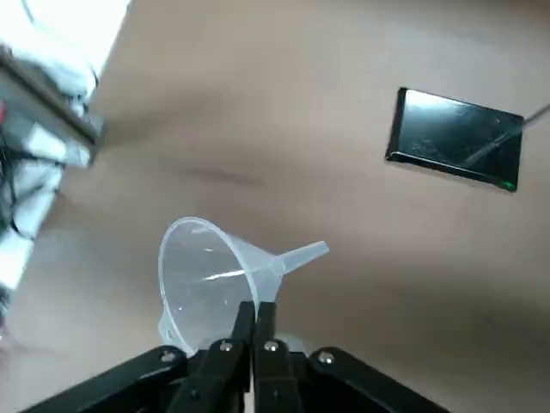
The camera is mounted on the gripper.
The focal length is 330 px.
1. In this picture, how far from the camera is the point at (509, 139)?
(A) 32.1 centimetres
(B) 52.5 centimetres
(B)
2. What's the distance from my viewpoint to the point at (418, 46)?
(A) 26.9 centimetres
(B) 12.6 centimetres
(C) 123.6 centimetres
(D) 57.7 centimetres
(D)
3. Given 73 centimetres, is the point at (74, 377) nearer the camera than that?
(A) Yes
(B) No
(A)
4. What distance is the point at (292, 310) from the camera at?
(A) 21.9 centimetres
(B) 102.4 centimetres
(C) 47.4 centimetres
(C)
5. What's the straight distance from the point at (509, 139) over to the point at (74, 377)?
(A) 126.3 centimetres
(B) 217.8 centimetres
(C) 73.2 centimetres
(C)
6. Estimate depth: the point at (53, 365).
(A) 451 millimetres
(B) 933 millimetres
(A)
